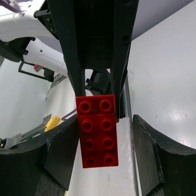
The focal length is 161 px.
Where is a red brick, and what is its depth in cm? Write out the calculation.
Location: (99, 130)
Edge pixels: (95, 96), (99, 166)
Size in pixels = √((99 − 95)² + (166 − 96)²) = 70 px
Real size ≈ 5.9 cm
Distance from the camera = focal length × real size ÷ size in pixels = 161 × 5.9 ÷ 70 = 13.6 cm
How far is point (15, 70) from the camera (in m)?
2.362
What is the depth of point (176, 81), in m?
0.472
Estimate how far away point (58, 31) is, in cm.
14.0
